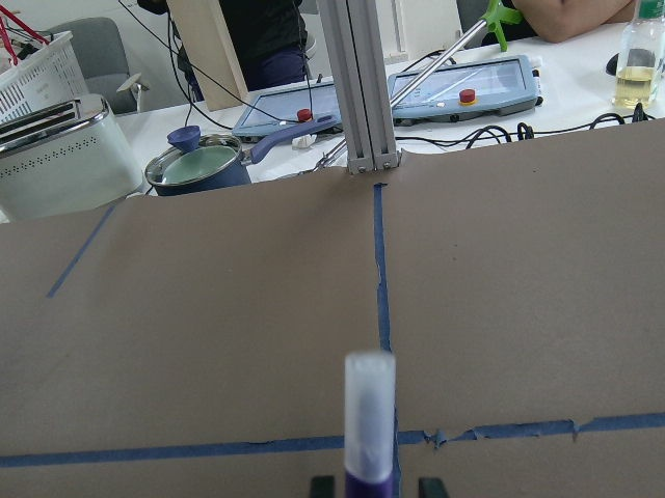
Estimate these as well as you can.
[request] For this image, is the camera closer to pixel (x=285, y=283) or not, when compared with pixel (x=71, y=112)? Reply YES or NO.
[reply] YES
[request] Pixel (x=42, y=349) is how far from the camera in cm? Just the number.
[reply] 50.4
[request] Let me know the depth of pixel (x=399, y=165). Measure in cm. Just the number.
[reply] 63.1
[request] closest to cam between pixel (x=570, y=229) and pixel (x=15, y=195)?
[reply] pixel (x=570, y=229)
[request] depth of pixel (x=291, y=282)
Measure in cm. Just the number.
[reply] 50.4
